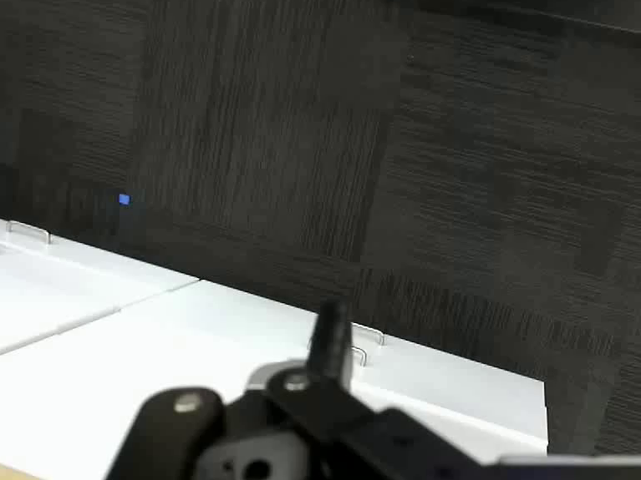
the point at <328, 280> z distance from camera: 1467 millimeters
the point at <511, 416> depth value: 1009 millimeters
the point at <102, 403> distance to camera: 843 millimeters
